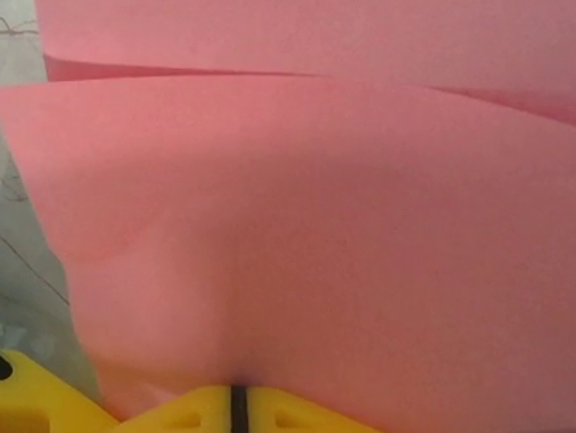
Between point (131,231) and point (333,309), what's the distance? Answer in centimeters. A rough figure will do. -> ~3 cm
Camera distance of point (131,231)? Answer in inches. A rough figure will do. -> ~4 in
